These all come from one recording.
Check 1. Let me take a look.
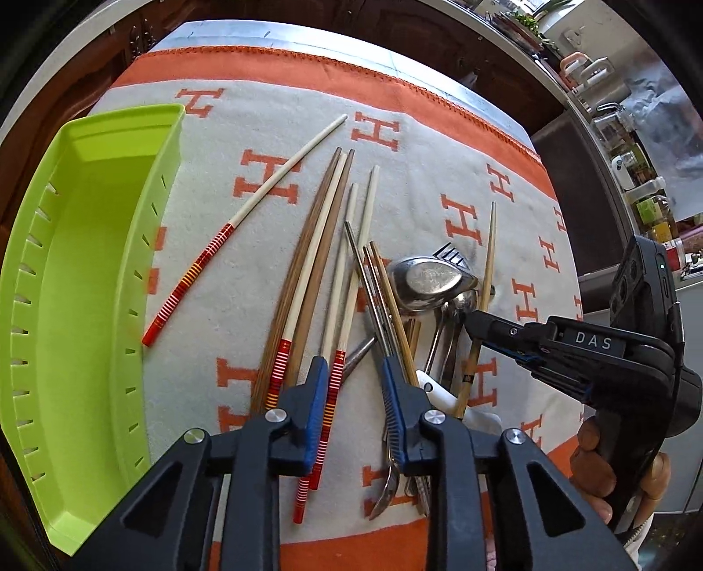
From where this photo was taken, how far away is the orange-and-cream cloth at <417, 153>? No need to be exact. 231 millimetres
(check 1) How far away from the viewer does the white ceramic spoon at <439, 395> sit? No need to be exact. 170 millimetres
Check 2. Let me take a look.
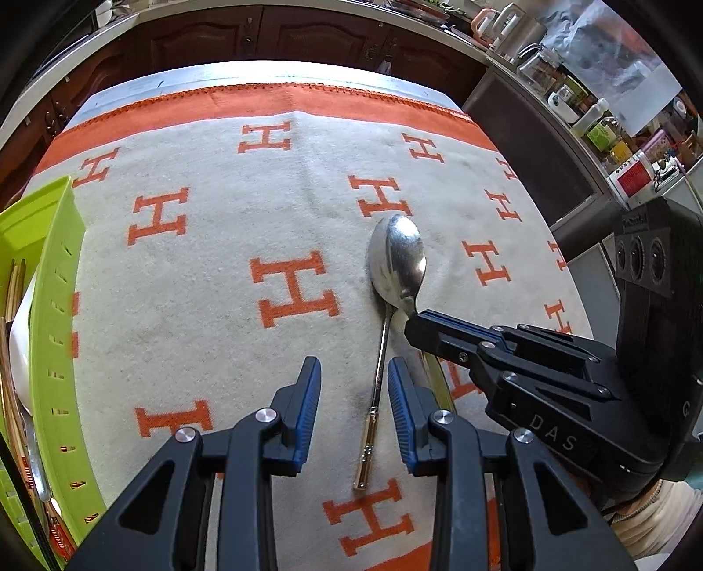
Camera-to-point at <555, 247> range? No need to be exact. 288 millimetres
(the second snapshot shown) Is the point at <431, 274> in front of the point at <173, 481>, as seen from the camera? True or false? False
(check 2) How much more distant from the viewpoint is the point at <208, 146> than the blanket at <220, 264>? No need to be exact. 31 millimetres
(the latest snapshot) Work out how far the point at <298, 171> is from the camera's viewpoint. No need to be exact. 197 millimetres
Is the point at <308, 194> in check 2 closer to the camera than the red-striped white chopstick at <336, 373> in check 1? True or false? False
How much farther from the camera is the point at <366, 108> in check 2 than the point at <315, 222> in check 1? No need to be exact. 96 millimetres
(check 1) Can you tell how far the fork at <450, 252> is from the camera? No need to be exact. 198 millimetres
